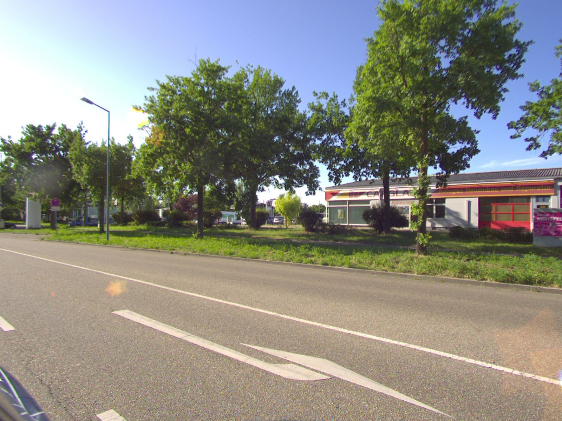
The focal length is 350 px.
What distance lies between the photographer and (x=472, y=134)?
10.8 metres

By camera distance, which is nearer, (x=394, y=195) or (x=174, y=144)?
(x=174, y=144)

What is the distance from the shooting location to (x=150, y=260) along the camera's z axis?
14.0 meters

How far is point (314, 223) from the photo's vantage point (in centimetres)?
2585

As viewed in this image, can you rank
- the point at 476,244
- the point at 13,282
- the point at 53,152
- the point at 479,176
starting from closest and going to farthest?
the point at 13,282 < the point at 476,244 < the point at 479,176 < the point at 53,152

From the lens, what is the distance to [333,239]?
21.3m

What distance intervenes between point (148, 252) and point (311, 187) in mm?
15664

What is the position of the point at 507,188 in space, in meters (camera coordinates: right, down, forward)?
(17.42, -1.62, 26.71)

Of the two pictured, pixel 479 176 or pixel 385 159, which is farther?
pixel 479 176

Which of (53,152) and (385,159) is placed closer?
(385,159)

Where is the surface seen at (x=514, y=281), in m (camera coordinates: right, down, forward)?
(5.73, 1.69, 8.52)

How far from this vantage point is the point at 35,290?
24.3 ft

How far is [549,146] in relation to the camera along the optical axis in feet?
49.6

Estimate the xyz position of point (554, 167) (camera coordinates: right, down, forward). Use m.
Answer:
(24.40, -3.74, 30.87)

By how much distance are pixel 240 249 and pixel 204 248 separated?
71.7 inches

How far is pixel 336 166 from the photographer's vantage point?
881 inches

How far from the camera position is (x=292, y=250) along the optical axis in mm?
14284

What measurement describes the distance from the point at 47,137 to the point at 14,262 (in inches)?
1002

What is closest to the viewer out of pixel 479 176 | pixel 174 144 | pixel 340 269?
pixel 340 269

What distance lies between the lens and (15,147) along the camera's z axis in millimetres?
31102

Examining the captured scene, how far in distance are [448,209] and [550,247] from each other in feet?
48.9

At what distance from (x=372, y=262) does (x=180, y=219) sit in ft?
101

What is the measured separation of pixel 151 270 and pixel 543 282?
34.9 ft
